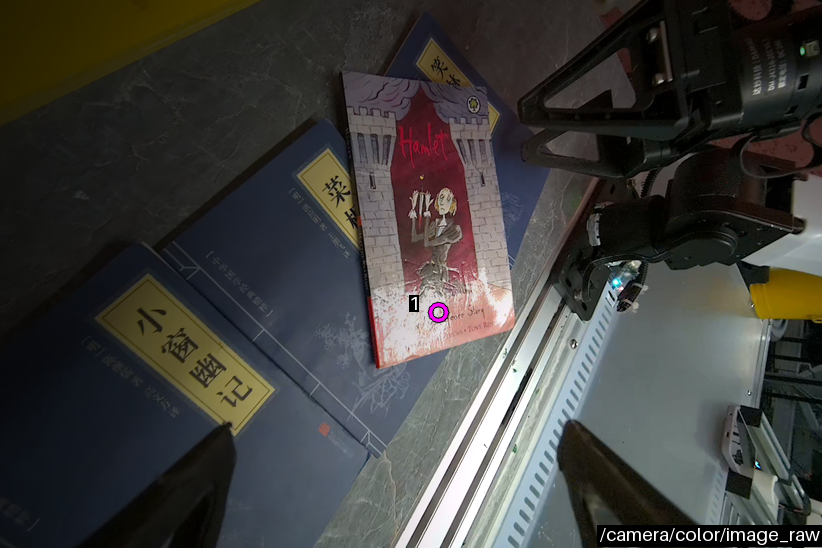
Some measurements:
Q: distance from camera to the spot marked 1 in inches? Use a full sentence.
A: The spot marked 1 is at a depth of 10.1 inches.
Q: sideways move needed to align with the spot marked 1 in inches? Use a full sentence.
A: The sideways correction needed to align the end effector with the spot marked 1 is 1.4 inches to the right.
